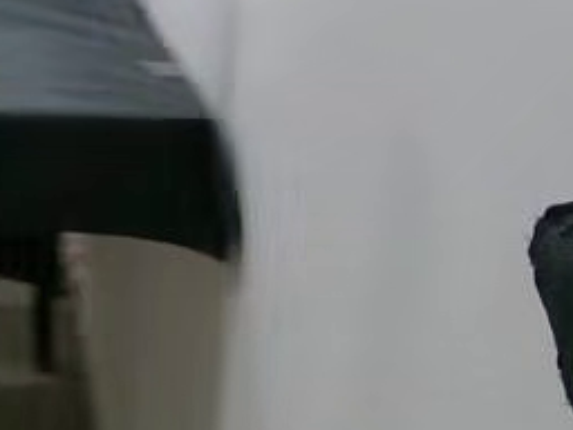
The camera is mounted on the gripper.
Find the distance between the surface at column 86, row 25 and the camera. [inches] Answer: 35.6 in or so.
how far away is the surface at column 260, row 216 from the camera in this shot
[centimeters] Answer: The depth is 66.3 cm.
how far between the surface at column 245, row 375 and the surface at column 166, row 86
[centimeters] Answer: It comes to 23.8 cm.
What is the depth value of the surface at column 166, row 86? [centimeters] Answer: The depth is 73.4 cm.
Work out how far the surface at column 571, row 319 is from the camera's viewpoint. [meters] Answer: Somewhere near 0.102 m.
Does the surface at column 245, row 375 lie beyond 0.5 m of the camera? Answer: Yes
